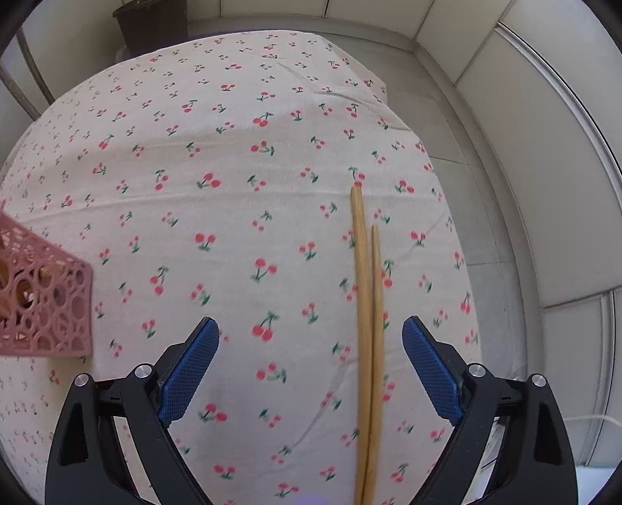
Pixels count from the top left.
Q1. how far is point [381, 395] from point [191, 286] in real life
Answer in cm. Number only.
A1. 13.8

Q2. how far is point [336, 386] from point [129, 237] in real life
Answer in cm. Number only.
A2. 17.1

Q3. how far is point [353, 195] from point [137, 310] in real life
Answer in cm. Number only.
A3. 17.0

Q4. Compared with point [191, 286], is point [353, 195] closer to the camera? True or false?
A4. false

